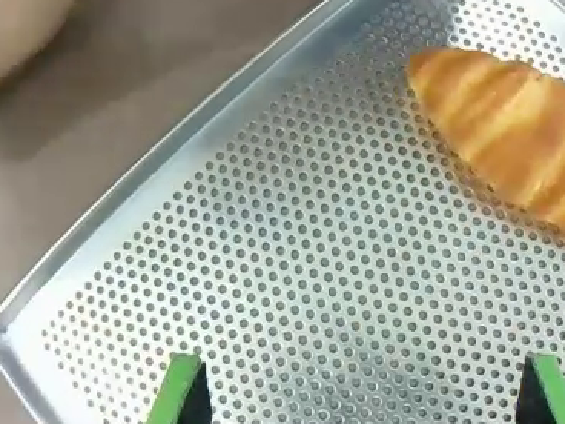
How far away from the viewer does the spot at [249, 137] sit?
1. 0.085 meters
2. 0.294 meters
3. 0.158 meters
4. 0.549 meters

2

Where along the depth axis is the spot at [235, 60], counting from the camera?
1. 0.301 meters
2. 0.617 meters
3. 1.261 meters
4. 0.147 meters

1

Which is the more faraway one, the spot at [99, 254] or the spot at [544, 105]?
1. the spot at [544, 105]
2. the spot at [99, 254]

2

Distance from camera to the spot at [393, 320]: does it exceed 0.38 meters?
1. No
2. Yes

1

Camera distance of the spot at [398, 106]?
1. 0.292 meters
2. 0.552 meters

1

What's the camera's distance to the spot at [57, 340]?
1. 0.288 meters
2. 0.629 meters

1

